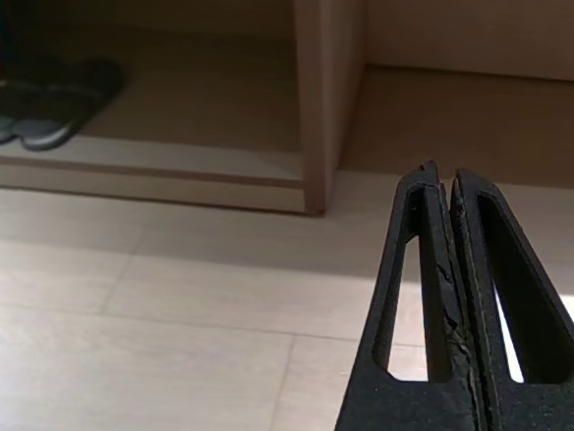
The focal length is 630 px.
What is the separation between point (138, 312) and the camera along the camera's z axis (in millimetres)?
986

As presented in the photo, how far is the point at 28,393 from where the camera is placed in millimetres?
899

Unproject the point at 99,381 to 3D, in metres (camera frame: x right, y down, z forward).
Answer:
(-0.243, 0.220, 0.901)

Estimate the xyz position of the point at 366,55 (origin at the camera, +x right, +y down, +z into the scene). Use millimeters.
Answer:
(184, -369, 1451)

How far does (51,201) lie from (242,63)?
459mm

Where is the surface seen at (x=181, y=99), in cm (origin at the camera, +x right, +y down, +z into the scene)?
(-19.6, -22.3, 126.7)

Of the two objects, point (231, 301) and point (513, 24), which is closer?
point (231, 301)

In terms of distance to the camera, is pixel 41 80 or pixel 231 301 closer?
pixel 231 301

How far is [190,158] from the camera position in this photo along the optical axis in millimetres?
1136

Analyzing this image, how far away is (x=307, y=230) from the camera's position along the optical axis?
3.545 ft

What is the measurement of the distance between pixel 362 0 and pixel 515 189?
50.9 cm

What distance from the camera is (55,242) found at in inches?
43.55

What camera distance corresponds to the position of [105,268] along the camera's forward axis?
3.465 ft

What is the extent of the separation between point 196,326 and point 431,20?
2.771 ft

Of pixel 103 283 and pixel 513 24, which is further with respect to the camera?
pixel 513 24

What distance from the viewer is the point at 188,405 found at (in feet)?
2.827

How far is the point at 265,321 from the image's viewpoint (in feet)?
3.122

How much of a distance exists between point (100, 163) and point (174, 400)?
1.509ft

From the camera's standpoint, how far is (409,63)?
4.741 ft

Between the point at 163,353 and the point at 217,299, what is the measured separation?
113 mm

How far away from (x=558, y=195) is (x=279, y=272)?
52.3 cm

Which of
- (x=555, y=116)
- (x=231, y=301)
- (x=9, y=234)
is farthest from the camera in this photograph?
(x=555, y=116)

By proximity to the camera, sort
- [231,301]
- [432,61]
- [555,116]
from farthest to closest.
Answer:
[432,61]
[555,116]
[231,301]
